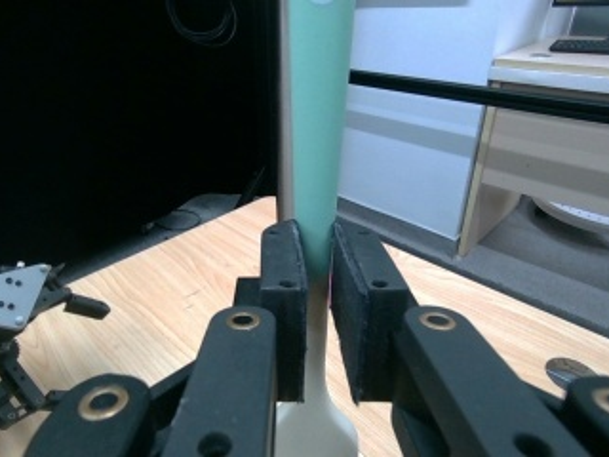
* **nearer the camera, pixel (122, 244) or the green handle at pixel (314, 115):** The green handle at pixel (314, 115)
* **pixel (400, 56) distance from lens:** 5.0 feet
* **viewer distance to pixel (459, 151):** 4.9 feet
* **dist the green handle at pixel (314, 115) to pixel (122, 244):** 5.2 feet
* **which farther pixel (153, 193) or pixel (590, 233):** Pixel (590, 233)
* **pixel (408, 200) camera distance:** 5.7 feet
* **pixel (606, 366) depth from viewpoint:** 1.5 feet
